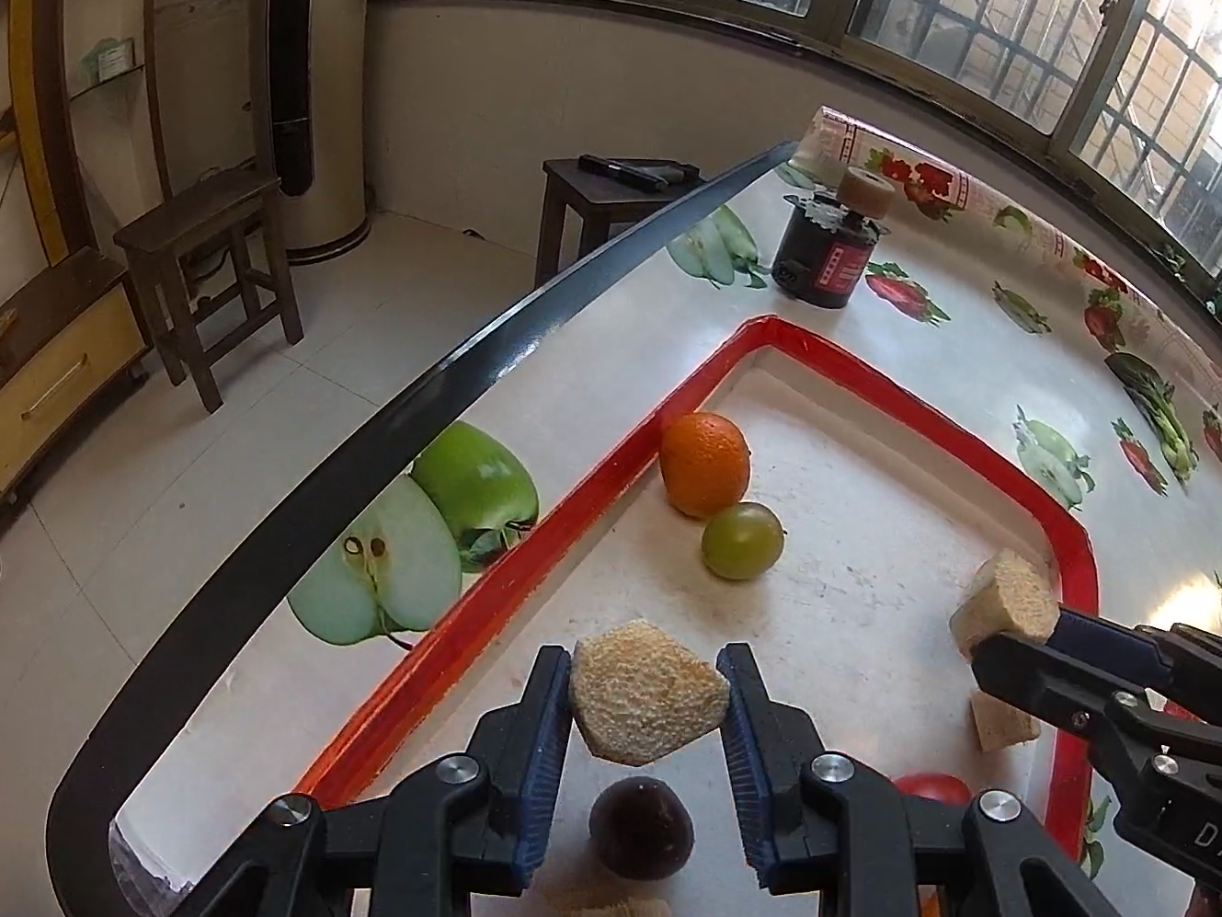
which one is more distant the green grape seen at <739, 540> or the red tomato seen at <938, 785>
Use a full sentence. In this photo, of the green grape seen at <739, 540> and the red tomato seen at <938, 785>, the more distant one is the green grape.
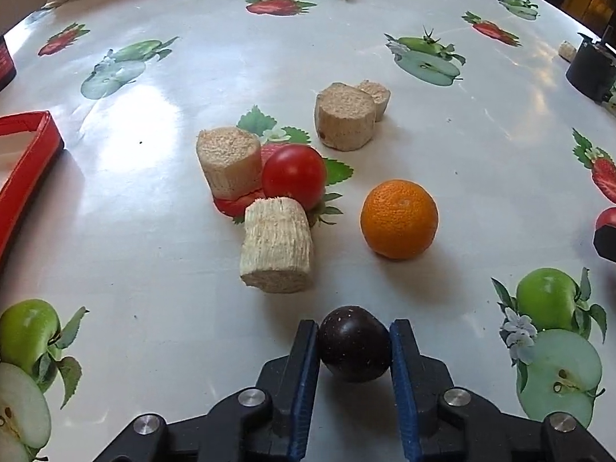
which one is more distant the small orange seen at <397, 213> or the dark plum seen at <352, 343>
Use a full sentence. In this photo, of the small orange seen at <397, 213> and the dark plum seen at <352, 343>, the more distant one is the small orange.
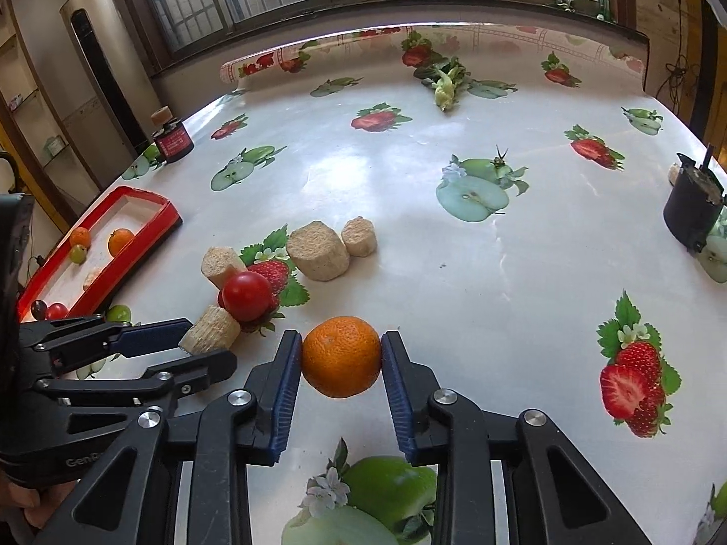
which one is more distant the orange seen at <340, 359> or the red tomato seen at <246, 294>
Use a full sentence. In this photo, of the orange seen at <340, 359> and the red tomato seen at <246, 294>, the more distant one is the red tomato.
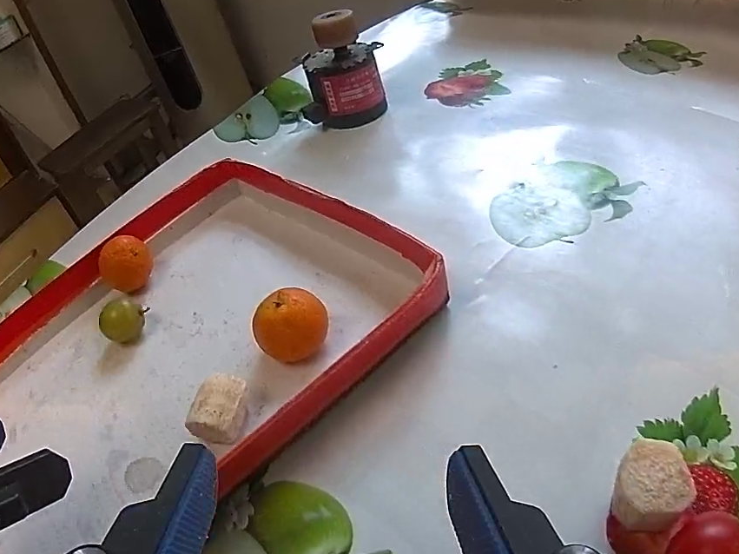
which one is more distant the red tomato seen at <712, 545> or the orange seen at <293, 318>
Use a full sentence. In this photo, of the red tomato seen at <712, 545> and the orange seen at <293, 318>, the more distant one is the orange.
